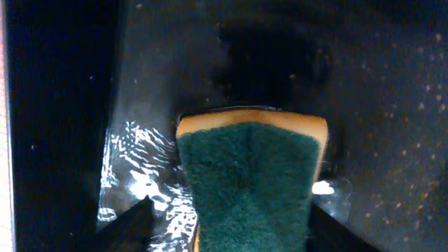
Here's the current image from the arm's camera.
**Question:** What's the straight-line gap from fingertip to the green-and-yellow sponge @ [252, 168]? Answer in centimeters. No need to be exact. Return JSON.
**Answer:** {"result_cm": 3}

